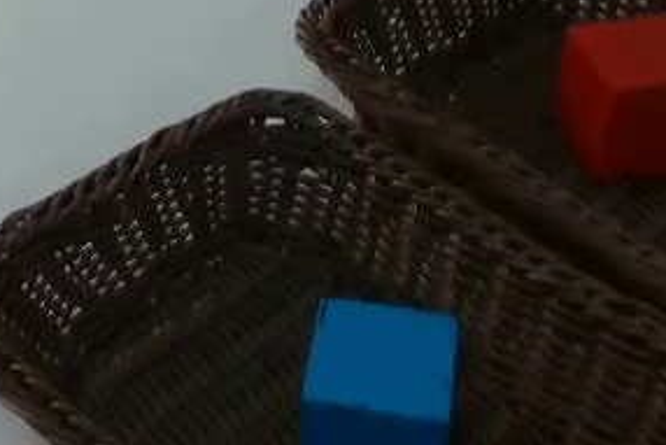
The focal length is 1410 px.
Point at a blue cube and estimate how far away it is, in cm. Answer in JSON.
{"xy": [376, 399], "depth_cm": 48.3}
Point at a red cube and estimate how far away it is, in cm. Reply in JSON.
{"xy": [639, 92], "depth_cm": 58.8}
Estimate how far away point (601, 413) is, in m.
0.52
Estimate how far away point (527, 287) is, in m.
0.53
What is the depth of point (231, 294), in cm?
59.2
